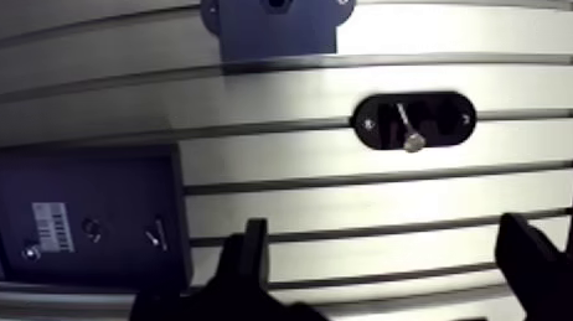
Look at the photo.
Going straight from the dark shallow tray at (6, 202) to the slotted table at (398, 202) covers 0.367 m.
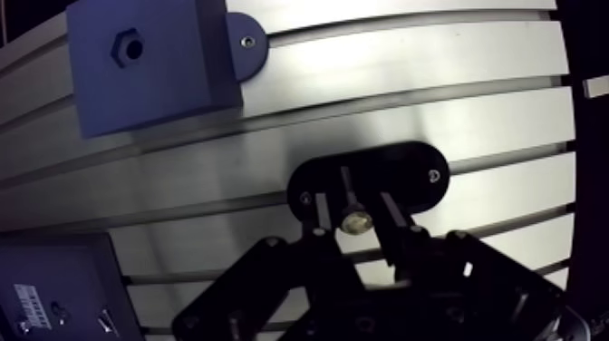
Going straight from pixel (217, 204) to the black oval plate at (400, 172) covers 0.123 m.
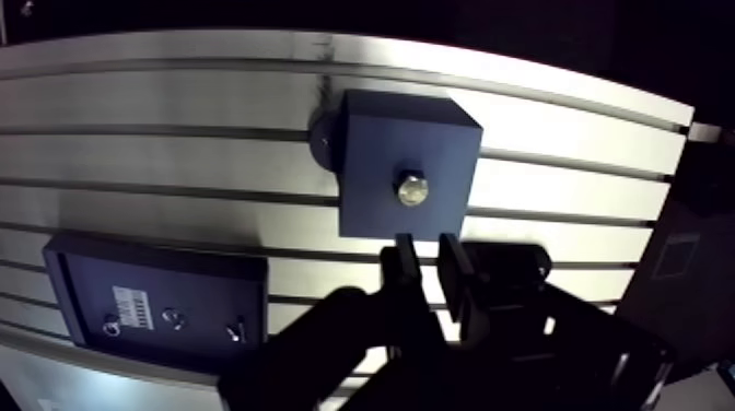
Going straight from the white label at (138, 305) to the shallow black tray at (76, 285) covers 0.071 m.
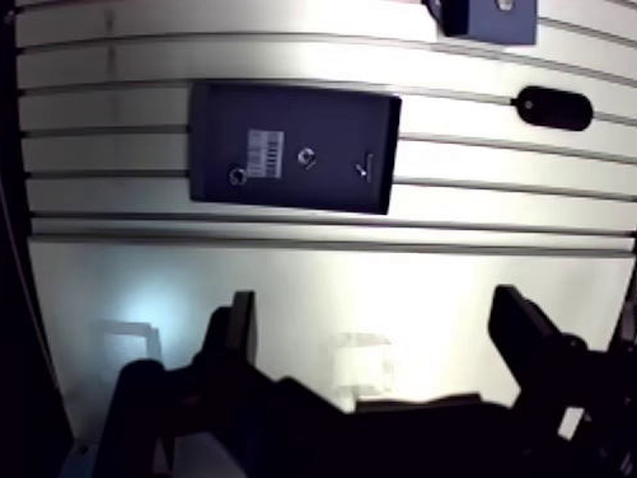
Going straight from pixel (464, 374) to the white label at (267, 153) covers 0.385 m.
